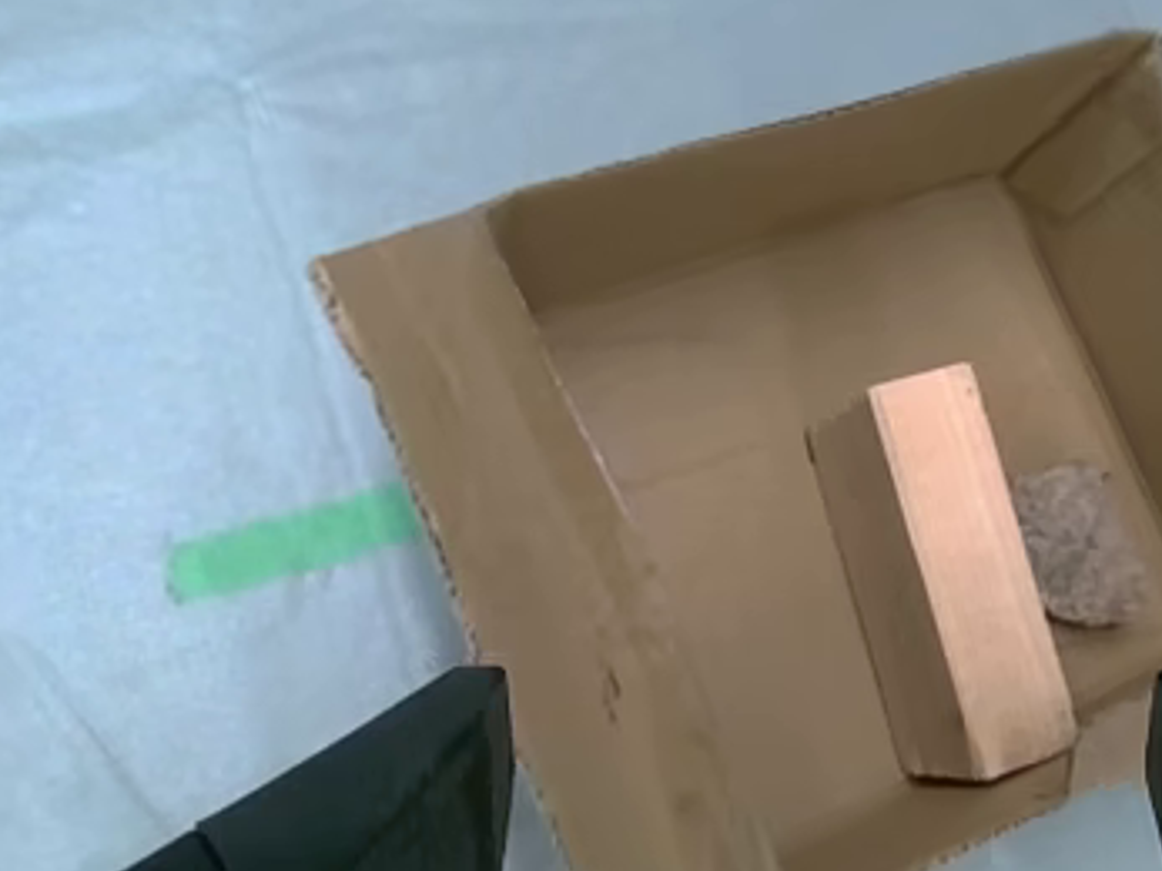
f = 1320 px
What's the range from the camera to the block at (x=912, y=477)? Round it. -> 16 in
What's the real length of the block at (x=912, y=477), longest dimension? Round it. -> 5 in
